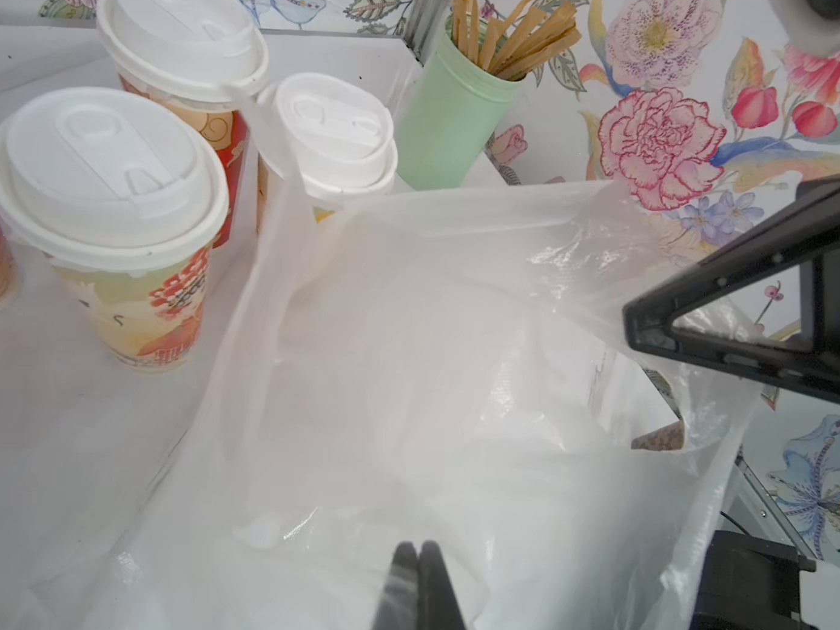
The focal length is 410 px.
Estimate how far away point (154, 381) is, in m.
0.307
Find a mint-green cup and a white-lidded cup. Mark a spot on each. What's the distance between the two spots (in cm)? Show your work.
Mint-green cup: pixel (459, 104), depth: about 42.5 cm
White-lidded cup: pixel (107, 185), depth: about 17.1 cm
Difference in the image plane: about 23.9 cm
Depth difference = 42.5 - 17.1 = 25.4 cm
Total distance = sqrt(difference in the image plane^2 + depth difference^2) = sqrt(23.9^2 + 25.4^2) = 34.9 cm
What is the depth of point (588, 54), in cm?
54.3
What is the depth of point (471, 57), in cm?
40.4
